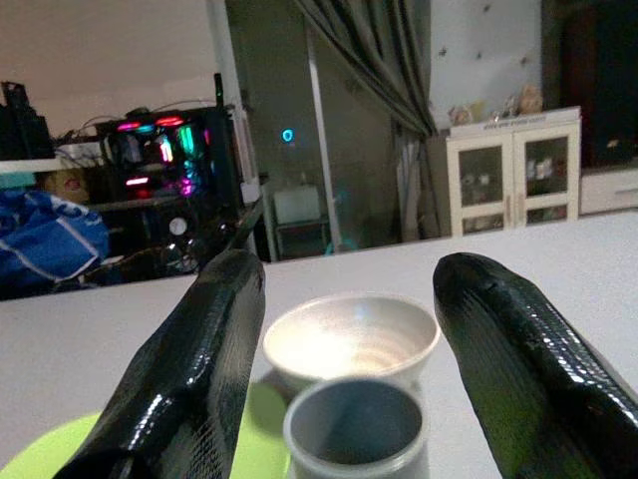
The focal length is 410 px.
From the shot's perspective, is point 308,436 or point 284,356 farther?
point 284,356

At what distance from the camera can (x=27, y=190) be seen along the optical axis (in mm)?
978

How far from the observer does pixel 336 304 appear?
43.0 centimetres

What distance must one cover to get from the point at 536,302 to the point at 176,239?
1.119m

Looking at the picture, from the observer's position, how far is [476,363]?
0.265 ft

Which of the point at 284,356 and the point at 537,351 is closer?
the point at 537,351

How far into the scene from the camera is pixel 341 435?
0.831ft

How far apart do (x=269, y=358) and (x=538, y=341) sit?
28.0 cm

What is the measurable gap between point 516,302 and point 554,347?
0.41 inches

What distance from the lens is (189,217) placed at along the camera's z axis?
1.121 m

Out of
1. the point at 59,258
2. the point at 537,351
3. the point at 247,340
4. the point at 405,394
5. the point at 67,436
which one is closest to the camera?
the point at 537,351

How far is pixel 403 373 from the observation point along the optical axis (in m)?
0.300

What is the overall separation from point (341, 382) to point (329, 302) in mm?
172

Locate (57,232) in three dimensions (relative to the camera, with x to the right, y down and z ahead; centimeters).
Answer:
(-61.2, -1.3, 94.2)

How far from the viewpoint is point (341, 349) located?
40.4 centimetres

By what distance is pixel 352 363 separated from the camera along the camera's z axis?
38.5cm

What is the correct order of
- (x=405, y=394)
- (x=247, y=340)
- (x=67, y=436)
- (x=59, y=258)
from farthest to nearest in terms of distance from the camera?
1. (x=59, y=258)
2. (x=67, y=436)
3. (x=405, y=394)
4. (x=247, y=340)

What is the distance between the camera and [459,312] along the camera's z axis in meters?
0.087

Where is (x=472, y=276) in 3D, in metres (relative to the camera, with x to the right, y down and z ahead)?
(0.031, 0.008, 0.083)

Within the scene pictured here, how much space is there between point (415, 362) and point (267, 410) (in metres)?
0.126

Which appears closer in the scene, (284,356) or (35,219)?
(284,356)

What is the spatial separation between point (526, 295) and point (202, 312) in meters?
0.057

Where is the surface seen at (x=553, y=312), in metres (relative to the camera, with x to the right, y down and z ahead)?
(0.040, 0.013, 0.068)
